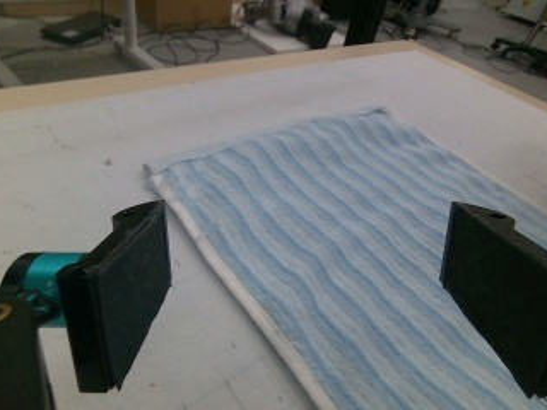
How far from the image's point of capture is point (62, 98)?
0.316m

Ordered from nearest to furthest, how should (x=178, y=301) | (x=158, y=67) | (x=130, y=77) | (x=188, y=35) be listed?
1. (x=178, y=301)
2. (x=130, y=77)
3. (x=158, y=67)
4. (x=188, y=35)

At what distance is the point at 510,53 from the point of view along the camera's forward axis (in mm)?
3164

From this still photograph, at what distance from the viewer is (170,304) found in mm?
186

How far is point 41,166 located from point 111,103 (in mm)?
98

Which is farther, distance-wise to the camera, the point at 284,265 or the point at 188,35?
the point at 188,35

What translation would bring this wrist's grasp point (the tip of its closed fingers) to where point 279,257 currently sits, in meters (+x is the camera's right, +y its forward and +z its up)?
(-0.005, 0.108, -0.024)

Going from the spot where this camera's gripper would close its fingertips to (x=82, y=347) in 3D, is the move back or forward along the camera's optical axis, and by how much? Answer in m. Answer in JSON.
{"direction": "back", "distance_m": 0.047}

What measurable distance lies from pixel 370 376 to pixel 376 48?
1.723ft

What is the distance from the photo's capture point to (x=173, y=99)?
1.115 feet

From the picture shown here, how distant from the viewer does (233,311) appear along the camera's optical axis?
0.619 ft

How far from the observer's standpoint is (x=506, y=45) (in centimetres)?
314.1

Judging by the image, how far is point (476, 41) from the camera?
10.482 ft

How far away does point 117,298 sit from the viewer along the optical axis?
0.071 m

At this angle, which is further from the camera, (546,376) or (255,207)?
(255,207)

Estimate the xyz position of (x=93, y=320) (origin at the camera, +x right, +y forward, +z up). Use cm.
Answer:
(-3.2, 6.6, -2.1)

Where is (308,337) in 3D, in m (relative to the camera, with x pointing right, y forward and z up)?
(0.017, 0.186, -0.066)

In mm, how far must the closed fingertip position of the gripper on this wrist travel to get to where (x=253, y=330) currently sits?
90

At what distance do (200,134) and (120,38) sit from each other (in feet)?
6.240

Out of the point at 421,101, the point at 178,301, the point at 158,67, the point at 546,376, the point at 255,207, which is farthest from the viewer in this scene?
the point at 158,67

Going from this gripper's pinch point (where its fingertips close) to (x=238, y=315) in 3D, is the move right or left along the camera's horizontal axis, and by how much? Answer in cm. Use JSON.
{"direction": "left", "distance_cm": 2.6}

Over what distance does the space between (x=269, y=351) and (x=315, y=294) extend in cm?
4.3

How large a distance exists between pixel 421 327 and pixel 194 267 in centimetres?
12.8

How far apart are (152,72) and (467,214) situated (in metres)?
0.379

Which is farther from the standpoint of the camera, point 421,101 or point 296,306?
point 421,101

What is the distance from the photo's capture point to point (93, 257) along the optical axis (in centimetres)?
7.0

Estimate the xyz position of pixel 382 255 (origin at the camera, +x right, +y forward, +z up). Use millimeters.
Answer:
(69, 237, -32)
